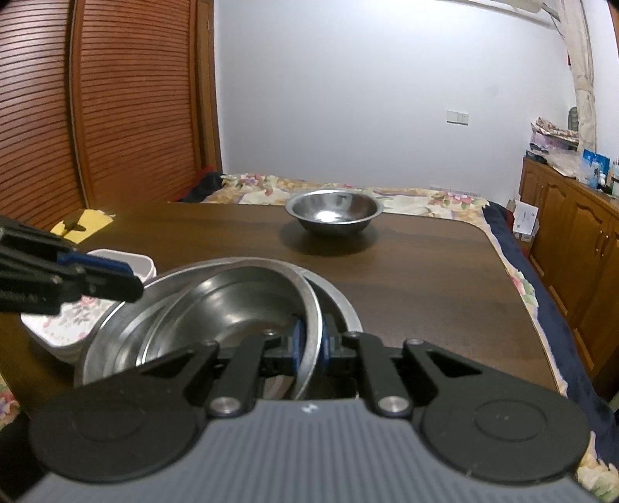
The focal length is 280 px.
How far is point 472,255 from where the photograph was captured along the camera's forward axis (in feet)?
1.058

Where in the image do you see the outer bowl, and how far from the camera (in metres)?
(116, 321), 0.148 metres

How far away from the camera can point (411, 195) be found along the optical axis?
1313mm

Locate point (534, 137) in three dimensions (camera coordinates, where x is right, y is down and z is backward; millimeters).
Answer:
(1607, -845, -1464)

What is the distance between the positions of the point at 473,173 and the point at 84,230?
2289mm

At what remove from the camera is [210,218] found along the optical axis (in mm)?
453

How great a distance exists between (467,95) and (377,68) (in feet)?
2.211

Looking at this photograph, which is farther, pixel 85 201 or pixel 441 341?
pixel 85 201

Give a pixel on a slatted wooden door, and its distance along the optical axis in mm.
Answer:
(97, 116), 718 mm

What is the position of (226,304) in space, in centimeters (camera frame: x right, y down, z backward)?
(-5.5, 3.2, -17.9)

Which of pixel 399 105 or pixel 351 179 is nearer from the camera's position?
pixel 399 105

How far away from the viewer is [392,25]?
149.1cm

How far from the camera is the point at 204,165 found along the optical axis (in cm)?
138.7

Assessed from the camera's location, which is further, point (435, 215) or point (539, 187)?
point (539, 187)

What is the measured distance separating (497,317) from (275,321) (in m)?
0.204

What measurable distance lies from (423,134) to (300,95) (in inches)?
37.94

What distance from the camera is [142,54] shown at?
808 mm

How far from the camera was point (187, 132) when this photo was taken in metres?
1.236

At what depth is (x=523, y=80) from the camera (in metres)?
1.356
